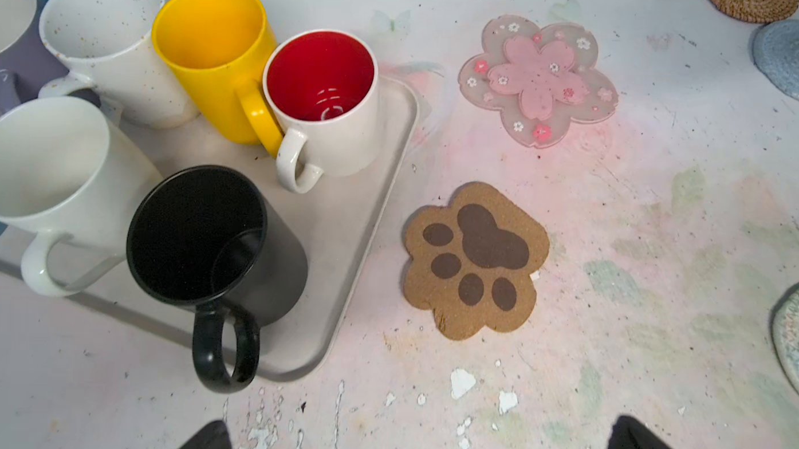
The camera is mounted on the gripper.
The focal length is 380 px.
Is a leftward sweep from the image centre the one that risks meeting the black mug @ <204, 241>?
yes
Which way should the black mug @ <204, 241> slide to get closer to the centre of the photo, right or left?
right
